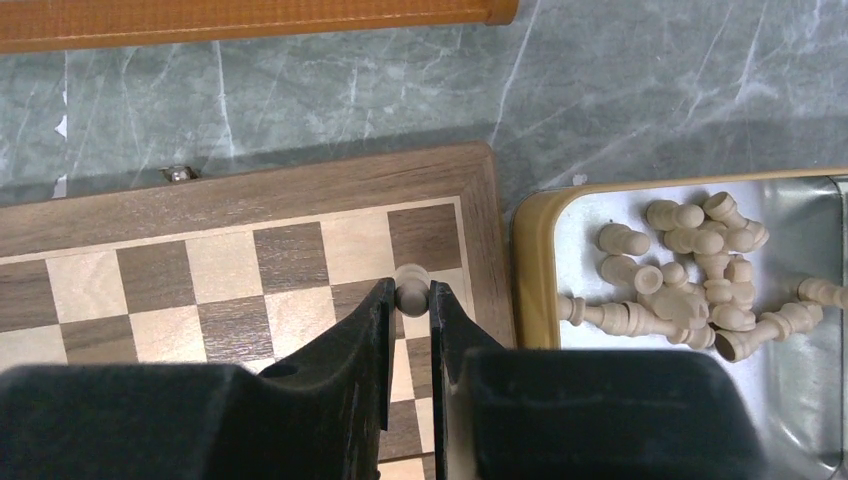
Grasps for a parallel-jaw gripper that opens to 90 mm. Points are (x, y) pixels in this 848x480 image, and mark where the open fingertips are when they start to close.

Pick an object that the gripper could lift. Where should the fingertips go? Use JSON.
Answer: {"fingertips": [[562, 271], [672, 251]]}

